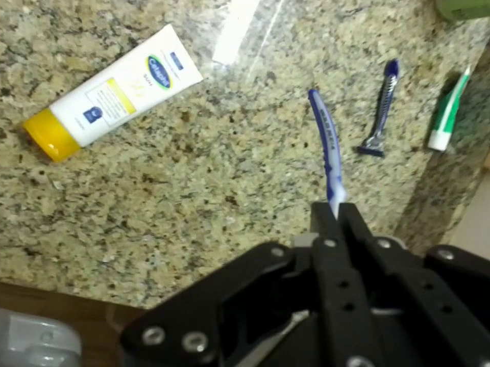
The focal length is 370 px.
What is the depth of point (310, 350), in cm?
8.3
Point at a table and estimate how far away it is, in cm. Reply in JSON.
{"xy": [148, 230], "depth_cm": 42.0}
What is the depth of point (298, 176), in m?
0.477
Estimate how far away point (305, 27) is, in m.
0.427
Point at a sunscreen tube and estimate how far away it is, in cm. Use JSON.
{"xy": [112, 97], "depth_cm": 34.6}
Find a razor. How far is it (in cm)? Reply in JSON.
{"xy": [384, 110], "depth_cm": 48.7}
